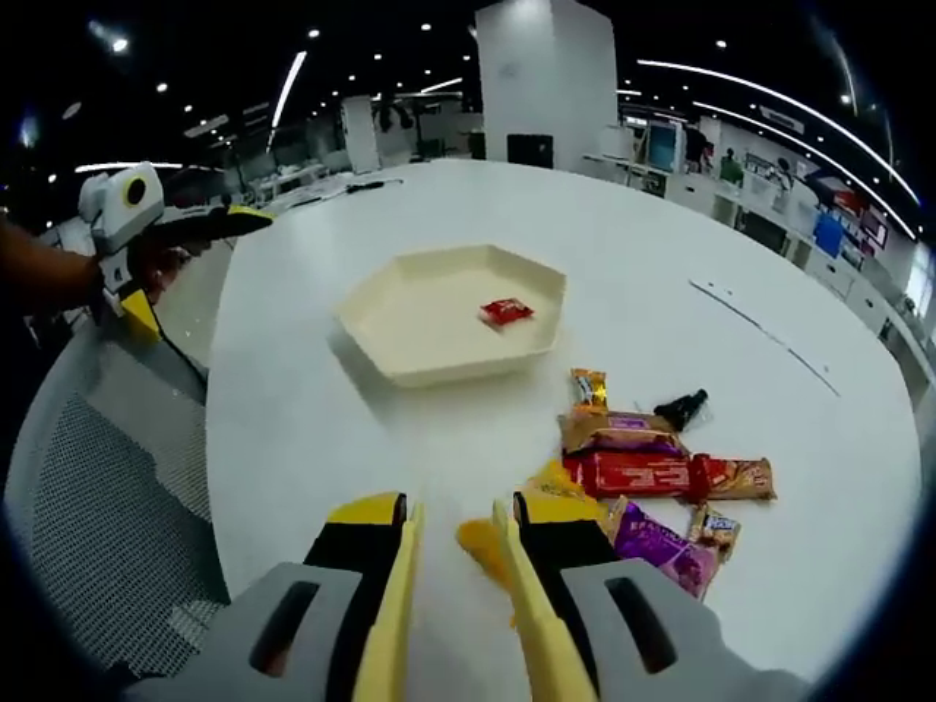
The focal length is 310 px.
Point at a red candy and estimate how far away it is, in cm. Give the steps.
Location: (502, 313)
Edge pixels: (486, 318), (523, 304)
Size in the image = sqrt((523 - 486)**2 + (318 - 304)**2) = 40 px
Real size ~ 3.7 cm
Depth = focal length * real size / size in the image = 310 * 3.7 / 40 = 28.7 cm
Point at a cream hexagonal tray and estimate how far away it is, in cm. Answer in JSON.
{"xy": [411, 315], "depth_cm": 30.1}
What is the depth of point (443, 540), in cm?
14.8
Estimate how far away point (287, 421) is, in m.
0.215
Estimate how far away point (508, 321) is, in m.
0.271
